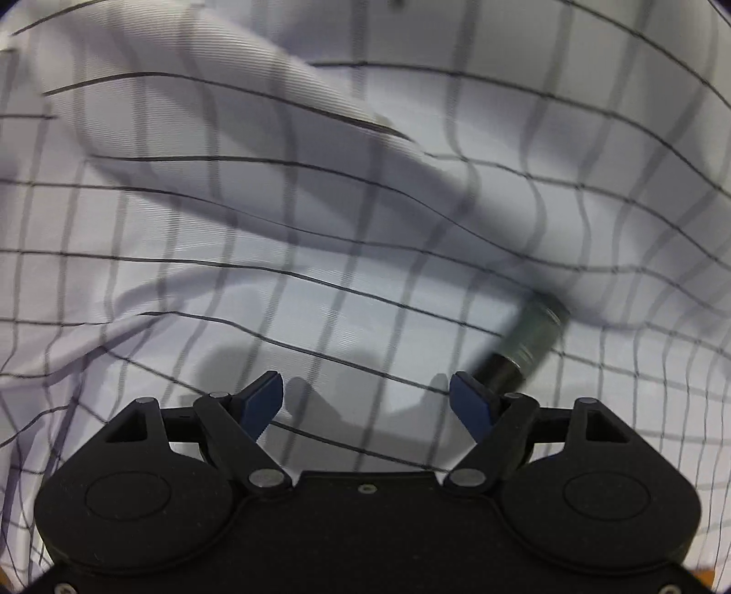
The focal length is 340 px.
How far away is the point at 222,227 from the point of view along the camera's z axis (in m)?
0.181

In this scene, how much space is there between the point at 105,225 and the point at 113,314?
0.174ft

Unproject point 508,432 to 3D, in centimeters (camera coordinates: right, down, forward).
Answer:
(3.5, 3.4, 7.7)

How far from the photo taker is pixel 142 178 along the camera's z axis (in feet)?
0.497

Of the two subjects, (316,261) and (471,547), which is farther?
(316,261)

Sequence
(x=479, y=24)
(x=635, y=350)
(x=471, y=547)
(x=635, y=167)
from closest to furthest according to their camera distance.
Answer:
(x=471, y=547)
(x=479, y=24)
(x=635, y=167)
(x=635, y=350)

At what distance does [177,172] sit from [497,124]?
15.5 cm

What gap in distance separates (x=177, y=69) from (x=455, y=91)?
11.3 cm

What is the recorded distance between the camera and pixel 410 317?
18.8 cm

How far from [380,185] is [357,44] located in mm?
63

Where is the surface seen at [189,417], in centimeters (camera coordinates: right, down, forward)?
(-5.3, 3.6, 8.7)

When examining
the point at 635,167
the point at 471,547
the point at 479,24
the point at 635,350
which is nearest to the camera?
the point at 471,547

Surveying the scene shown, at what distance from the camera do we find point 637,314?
0.192 metres

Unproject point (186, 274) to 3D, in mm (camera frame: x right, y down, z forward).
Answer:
(-106, -14, 178)

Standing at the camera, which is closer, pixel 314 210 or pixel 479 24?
pixel 479 24

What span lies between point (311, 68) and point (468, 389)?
130 mm

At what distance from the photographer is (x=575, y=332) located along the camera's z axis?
193mm

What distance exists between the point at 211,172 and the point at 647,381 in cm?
30.7

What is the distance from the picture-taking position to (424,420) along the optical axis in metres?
0.164

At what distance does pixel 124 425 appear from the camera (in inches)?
2.76

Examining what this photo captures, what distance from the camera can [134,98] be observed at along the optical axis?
0.107 m

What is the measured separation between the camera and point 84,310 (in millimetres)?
147

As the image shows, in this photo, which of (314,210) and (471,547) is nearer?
(471,547)
